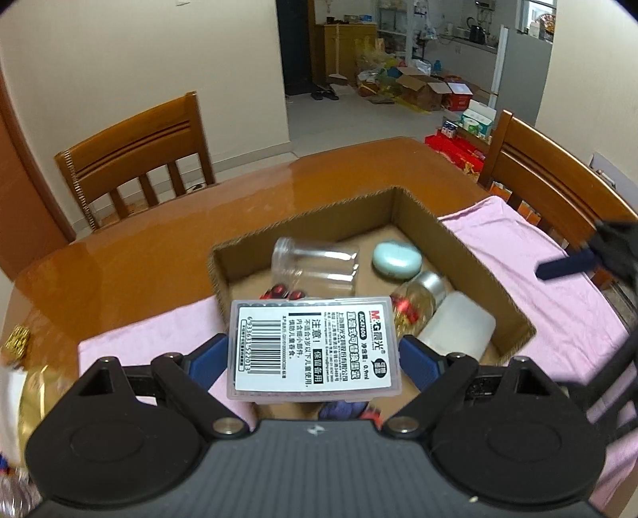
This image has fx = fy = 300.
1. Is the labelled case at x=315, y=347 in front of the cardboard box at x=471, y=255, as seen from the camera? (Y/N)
Y
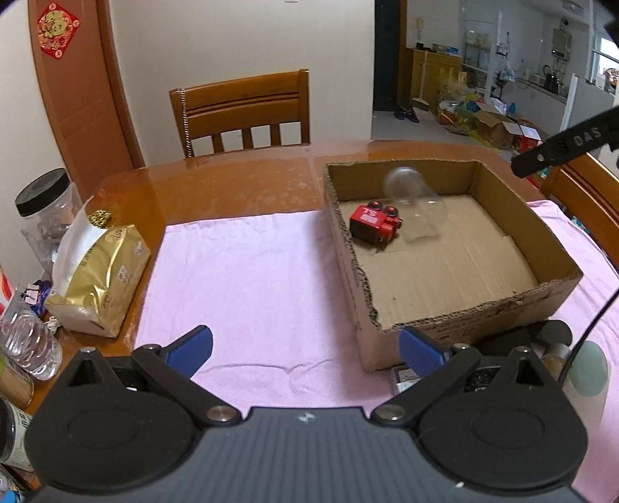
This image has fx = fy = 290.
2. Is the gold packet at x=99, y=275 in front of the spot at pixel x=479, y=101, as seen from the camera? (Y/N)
Y
